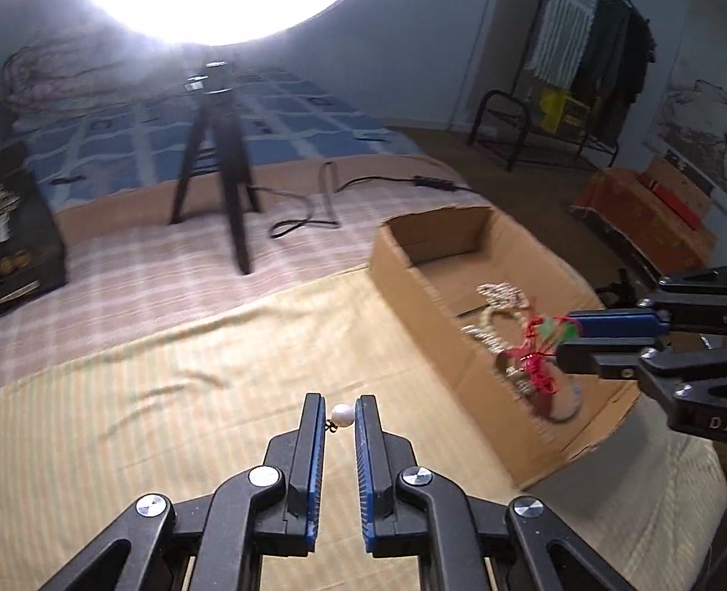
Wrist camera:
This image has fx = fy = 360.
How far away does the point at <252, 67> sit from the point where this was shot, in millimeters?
1205 mm.
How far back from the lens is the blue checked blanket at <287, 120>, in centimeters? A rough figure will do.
73 cm.
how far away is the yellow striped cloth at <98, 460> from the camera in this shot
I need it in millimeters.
176 mm.
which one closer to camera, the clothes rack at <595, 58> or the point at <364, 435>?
The point at <364, 435>.
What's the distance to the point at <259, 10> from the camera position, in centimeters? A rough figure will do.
22 cm.
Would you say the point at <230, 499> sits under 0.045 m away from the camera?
No.
